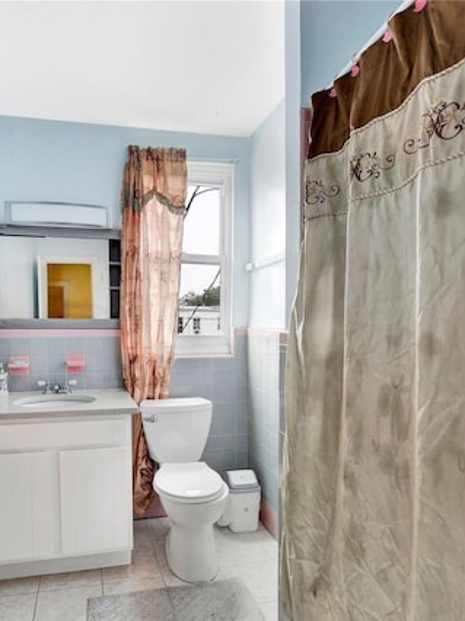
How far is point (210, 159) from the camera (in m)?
2.896
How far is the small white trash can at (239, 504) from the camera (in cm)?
261.3
